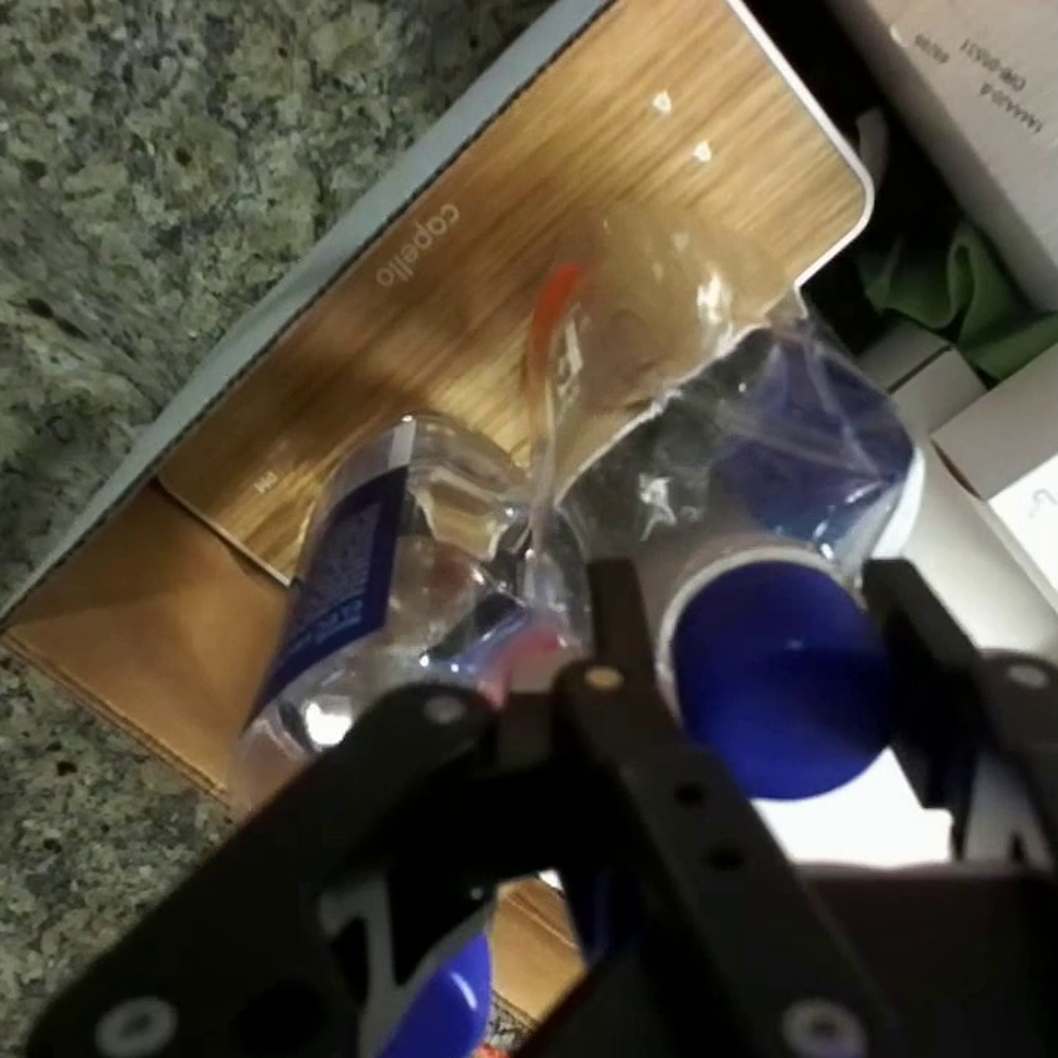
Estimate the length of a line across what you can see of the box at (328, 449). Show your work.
True size ~ 23.0 cm
Edge pixels: (63, 682), (778, 55)
Size in pixels = sqrt((778 - 63)**2 + (682 - 55)**2) = 951 px
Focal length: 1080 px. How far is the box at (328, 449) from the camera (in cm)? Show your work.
Distance = focal length * true size / size in pixels = 1080 * 23.0 / 951 = 26.1 cm
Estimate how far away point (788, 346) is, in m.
0.20
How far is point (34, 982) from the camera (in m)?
0.45
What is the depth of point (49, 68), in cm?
41.1
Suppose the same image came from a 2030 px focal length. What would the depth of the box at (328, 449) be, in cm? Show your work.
Distance = focal length * true size / size in pixels = 2030 * 23.0 / 951 = 49.1 cm
